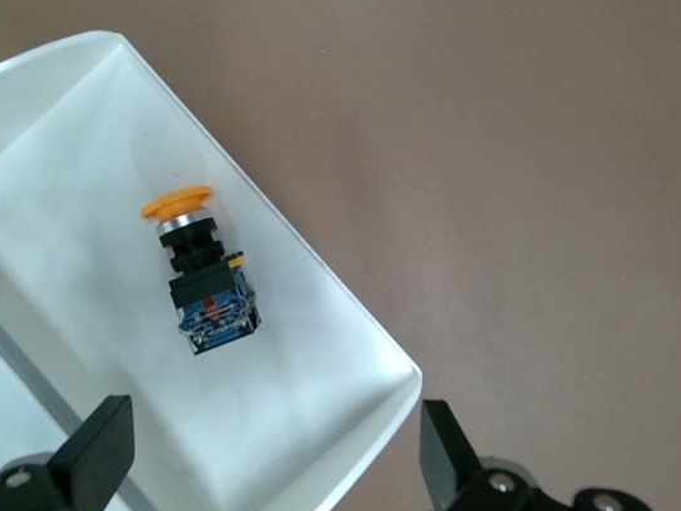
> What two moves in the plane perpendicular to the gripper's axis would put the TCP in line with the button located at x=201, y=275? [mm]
Move the gripper 45 millimeters left and 28 millimeters up.
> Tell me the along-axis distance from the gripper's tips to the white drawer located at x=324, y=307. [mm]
The white drawer located at x=324, y=307: 102 millimeters.
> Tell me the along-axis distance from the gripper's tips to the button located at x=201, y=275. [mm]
The button located at x=201, y=275: 87 millimeters.
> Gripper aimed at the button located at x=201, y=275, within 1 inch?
No
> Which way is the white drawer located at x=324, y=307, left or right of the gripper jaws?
I'm going with right.
